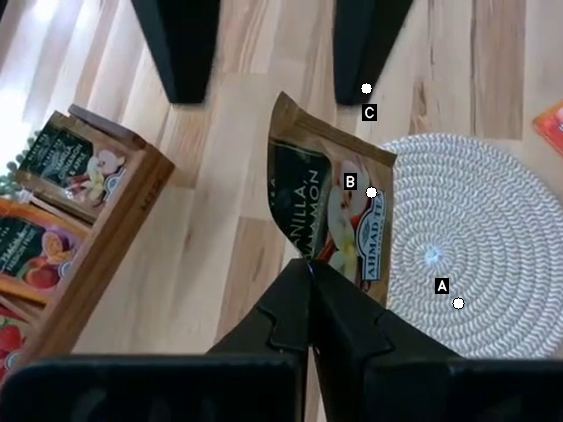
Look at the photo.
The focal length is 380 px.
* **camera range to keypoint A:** 274 mm
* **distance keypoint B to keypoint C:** 52 mm
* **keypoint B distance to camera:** 129 mm
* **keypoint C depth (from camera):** 82 mm
